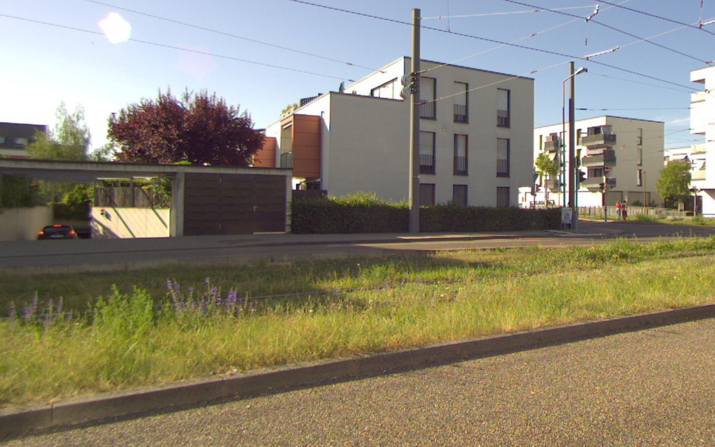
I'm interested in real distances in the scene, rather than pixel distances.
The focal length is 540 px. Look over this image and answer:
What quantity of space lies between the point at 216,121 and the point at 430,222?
1273 centimetres

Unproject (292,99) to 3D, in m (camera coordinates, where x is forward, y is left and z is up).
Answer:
(34.23, 4.06, 7.56)

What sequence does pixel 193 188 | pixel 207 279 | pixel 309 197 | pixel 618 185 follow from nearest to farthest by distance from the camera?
1. pixel 207 279
2. pixel 193 188
3. pixel 309 197
4. pixel 618 185

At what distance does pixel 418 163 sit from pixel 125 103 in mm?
17456

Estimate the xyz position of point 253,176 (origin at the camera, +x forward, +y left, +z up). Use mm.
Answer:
(22047, 4092, 1839)

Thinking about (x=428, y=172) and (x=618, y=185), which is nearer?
(x=428, y=172)

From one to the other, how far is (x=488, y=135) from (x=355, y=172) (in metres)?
9.02

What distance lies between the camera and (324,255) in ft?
43.5

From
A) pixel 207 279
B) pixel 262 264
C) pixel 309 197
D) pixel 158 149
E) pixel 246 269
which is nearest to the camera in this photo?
pixel 207 279

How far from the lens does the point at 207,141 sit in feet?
89.2

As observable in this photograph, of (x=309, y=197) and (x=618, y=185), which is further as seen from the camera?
(x=618, y=185)

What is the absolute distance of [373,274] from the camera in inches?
393

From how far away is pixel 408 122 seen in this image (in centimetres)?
2424

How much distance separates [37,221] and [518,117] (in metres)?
29.0

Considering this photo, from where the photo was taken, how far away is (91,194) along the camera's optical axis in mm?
31289

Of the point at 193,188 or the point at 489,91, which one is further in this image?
the point at 489,91

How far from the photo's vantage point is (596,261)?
12074 millimetres

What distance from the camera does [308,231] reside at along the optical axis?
21469 millimetres

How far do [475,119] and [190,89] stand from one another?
15658 mm

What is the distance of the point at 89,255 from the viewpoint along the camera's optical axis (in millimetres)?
13842

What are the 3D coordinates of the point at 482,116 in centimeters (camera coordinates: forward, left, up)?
(3098, -741, 612)

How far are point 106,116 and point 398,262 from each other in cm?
2683

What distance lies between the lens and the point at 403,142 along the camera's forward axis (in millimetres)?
28802
